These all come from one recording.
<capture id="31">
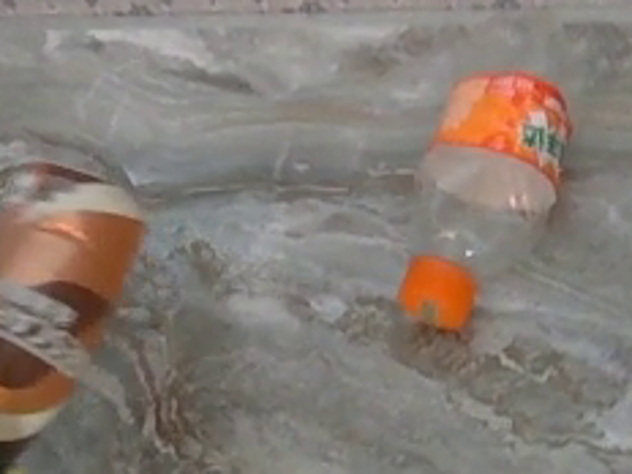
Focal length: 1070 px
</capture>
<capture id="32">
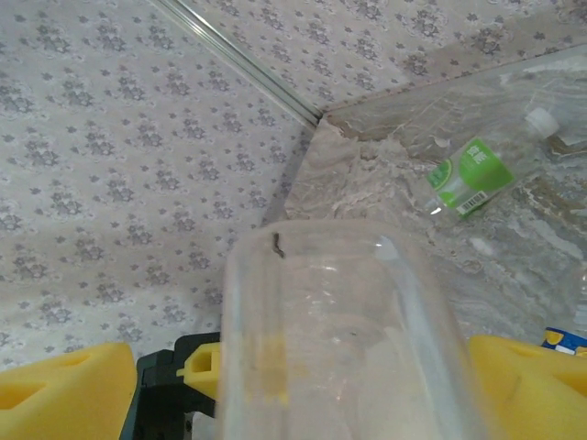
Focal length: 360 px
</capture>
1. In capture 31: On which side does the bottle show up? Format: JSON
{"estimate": "right"}
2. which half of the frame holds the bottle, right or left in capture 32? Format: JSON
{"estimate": "right"}
